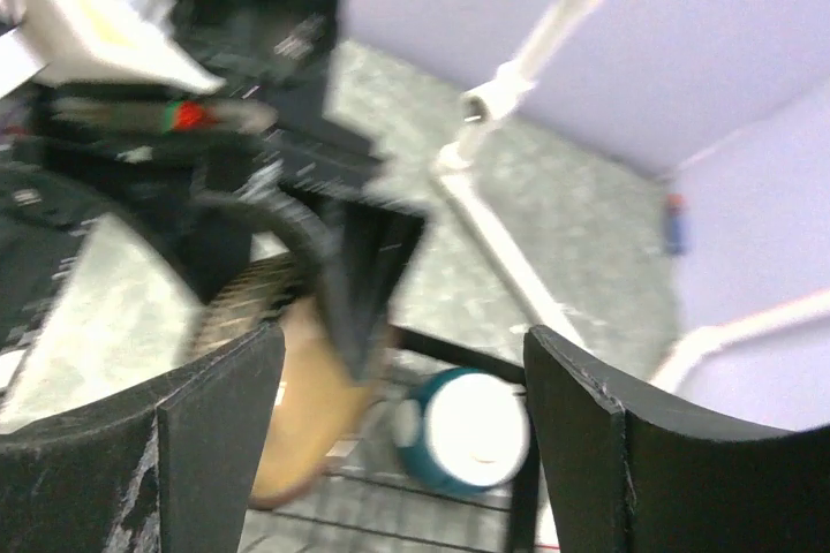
**Question:** Report the distance the dish rack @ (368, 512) lies ahead of the fingertips along the gripper's heading. Report lengths in cm. Number only.
**Answer:** 4.0

**Question:** Should the end effector go left or right so it's aligned with the dish rack?
**Answer:** left

